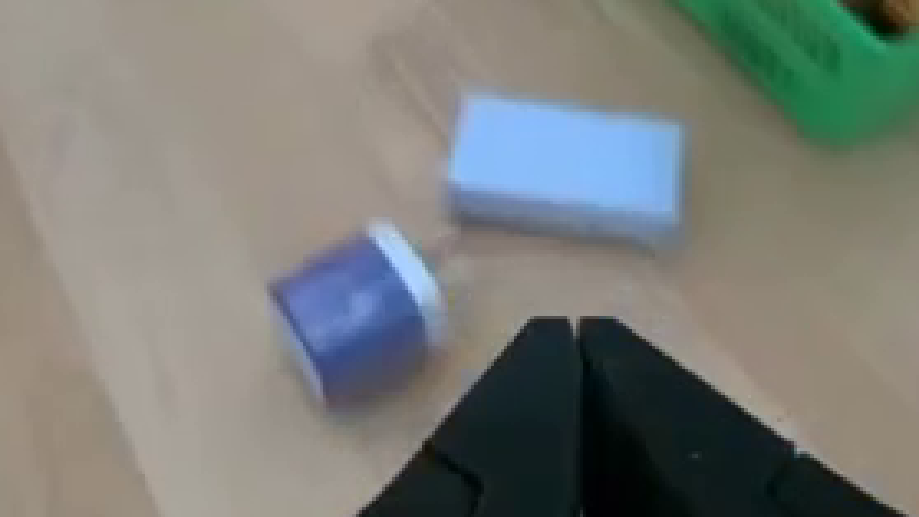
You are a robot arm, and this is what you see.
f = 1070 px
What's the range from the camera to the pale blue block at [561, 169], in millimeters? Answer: 289
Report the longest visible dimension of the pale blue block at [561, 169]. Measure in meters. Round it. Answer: 0.06
